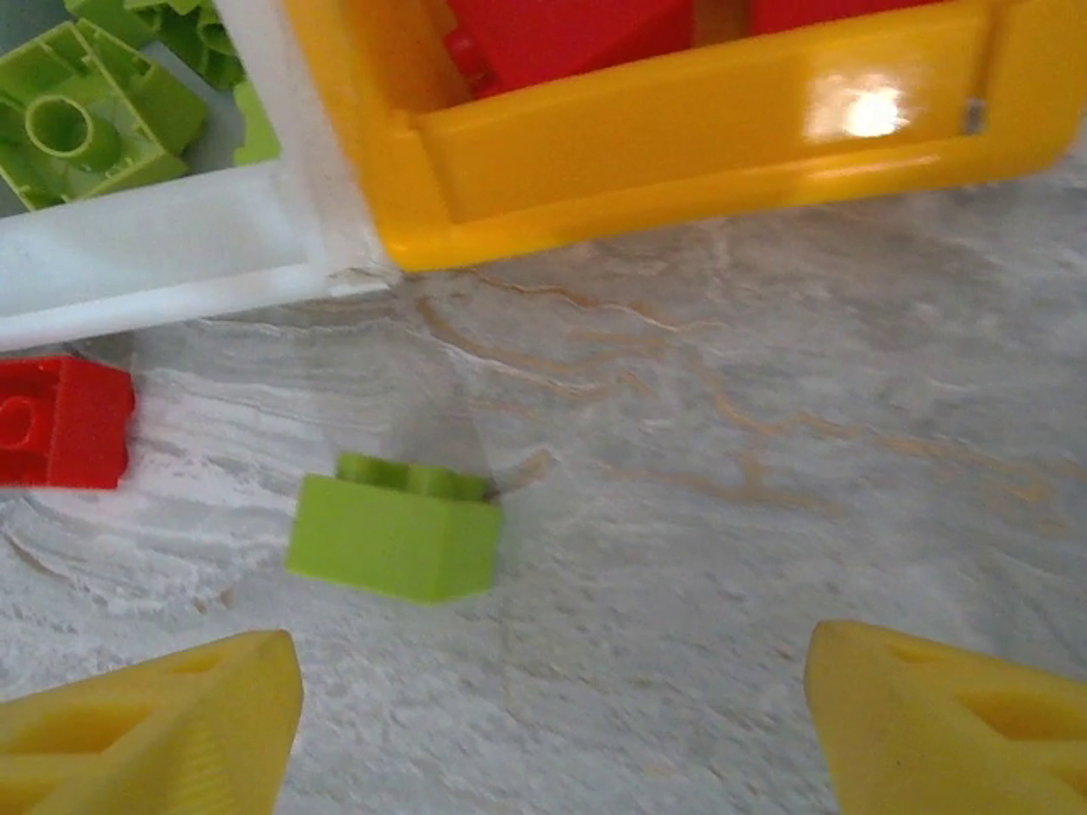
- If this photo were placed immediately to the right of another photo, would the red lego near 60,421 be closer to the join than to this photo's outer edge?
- yes
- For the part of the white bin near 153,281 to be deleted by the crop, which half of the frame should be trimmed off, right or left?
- left
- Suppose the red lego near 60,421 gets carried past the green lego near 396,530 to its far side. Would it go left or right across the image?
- right
